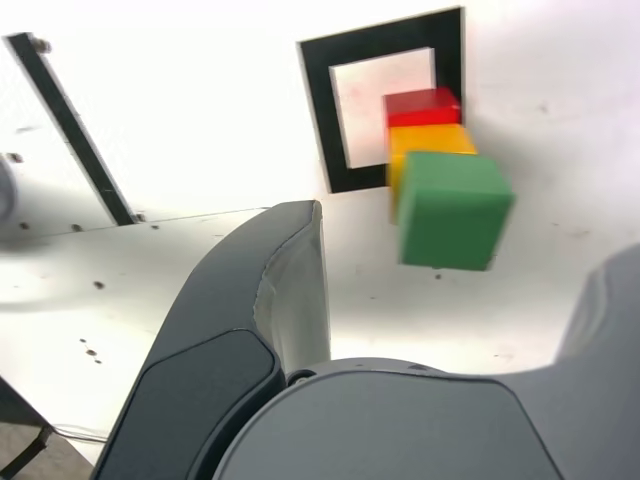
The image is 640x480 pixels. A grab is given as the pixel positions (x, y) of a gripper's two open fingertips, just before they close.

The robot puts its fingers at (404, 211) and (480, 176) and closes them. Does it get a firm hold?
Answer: No

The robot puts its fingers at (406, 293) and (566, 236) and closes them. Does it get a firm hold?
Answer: No

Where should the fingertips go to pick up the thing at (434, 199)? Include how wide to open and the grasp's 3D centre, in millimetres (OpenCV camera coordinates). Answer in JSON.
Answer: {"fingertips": [[359, 198], [529, 198]], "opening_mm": 78, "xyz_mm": [59, -20, 183]}

